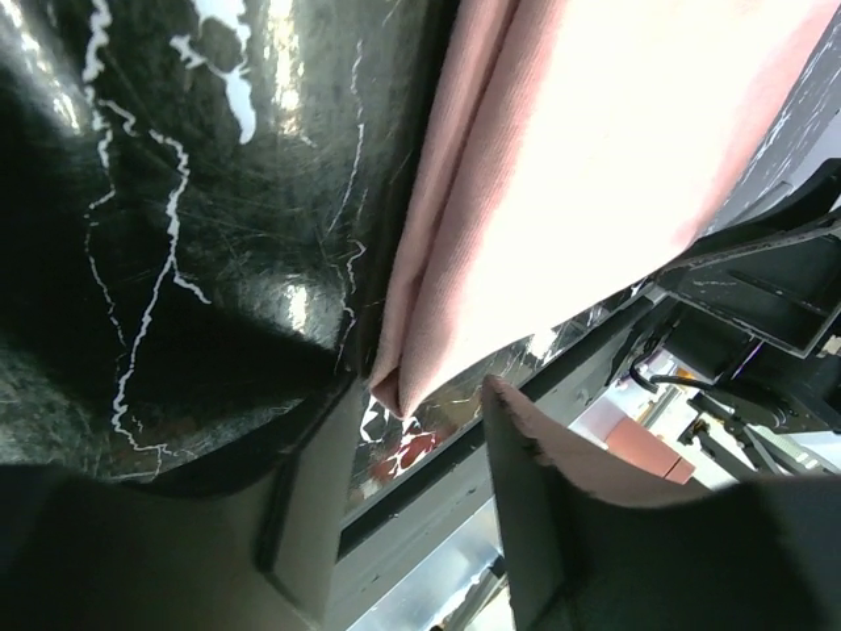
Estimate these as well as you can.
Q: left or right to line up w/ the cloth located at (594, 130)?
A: right
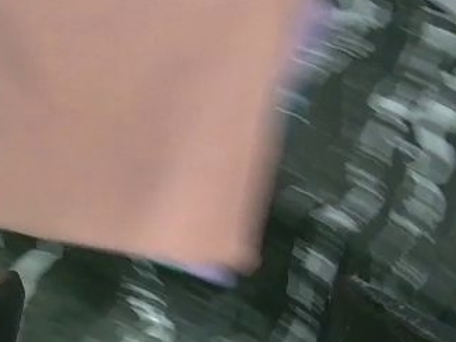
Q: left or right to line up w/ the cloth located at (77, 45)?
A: left
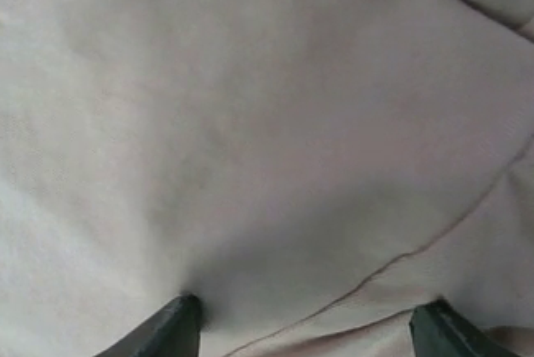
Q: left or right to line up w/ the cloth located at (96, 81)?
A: left
